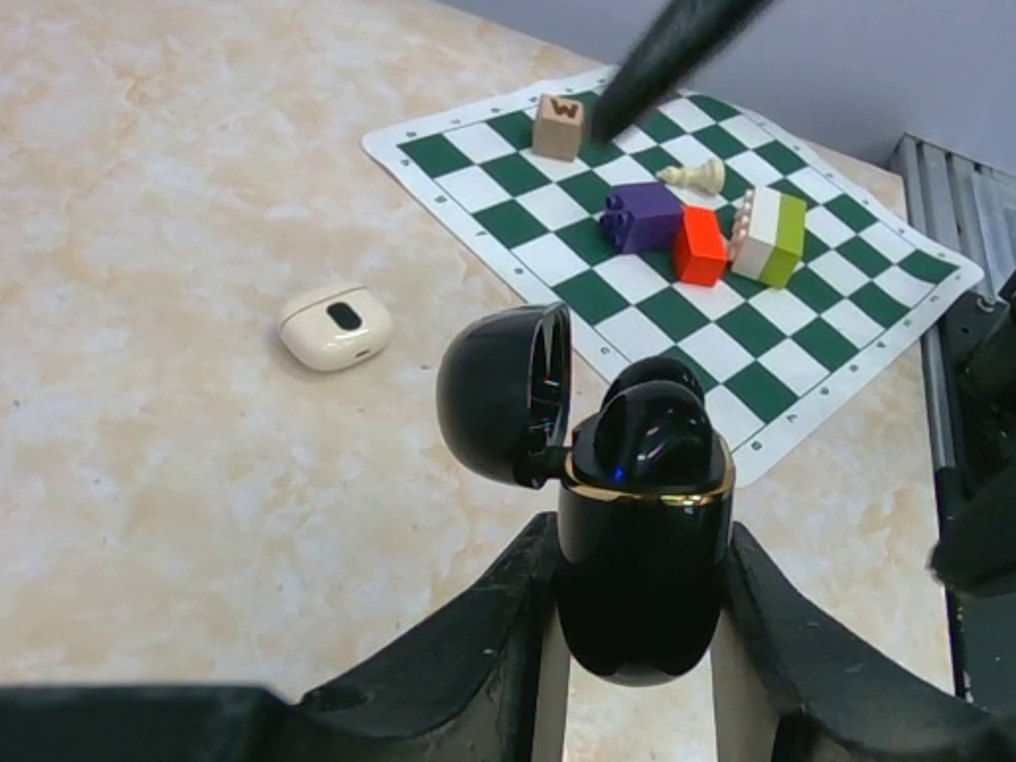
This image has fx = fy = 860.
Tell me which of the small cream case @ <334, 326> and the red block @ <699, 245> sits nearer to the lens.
Going with the small cream case.

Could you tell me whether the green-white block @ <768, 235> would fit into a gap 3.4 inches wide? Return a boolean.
true

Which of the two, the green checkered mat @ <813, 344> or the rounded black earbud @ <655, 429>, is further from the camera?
It's the green checkered mat.

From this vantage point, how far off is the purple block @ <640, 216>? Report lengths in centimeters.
It's roughly 53.4 centimeters from the lens.

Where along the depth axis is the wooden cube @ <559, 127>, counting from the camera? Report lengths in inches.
I'd say 23.0 inches.

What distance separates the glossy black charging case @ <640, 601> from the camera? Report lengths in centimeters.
About 10.4 centimeters.

